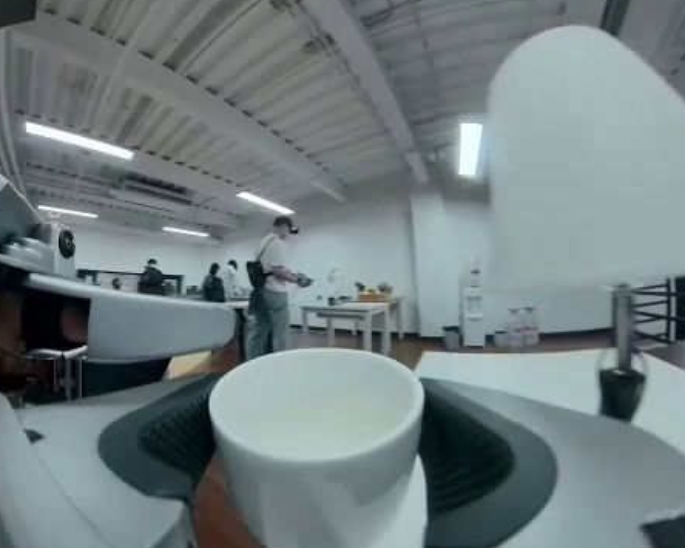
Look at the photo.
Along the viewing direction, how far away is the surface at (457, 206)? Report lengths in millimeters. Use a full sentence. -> The surface at (457, 206) sits 3255mm from the camera.
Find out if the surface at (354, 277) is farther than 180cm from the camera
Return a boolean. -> True
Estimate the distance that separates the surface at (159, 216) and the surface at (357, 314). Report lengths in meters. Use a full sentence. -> In the real scene, the surface at (159, 216) and the surface at (357, 314) are separated by 4.86m, point to point.
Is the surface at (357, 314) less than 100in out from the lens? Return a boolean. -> True
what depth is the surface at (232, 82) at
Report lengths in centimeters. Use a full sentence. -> In this image, the depth of the surface at (232, 82) is roughly 160cm.
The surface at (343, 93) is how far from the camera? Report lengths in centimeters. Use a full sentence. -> The range from the camera to the surface at (343, 93) is 192cm.
